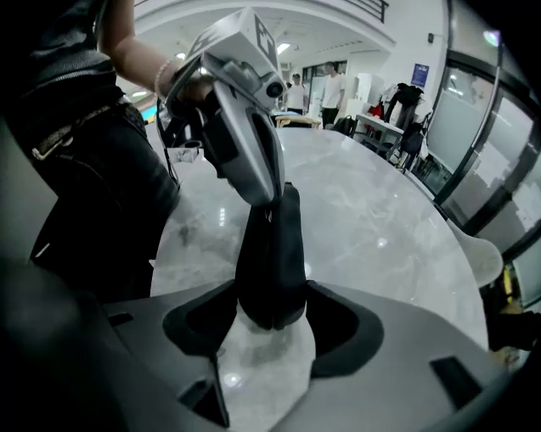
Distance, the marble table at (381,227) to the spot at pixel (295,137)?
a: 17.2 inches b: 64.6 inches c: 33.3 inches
a
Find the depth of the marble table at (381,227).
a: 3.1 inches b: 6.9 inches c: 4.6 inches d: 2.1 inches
b
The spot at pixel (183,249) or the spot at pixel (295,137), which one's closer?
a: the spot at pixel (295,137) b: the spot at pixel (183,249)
b
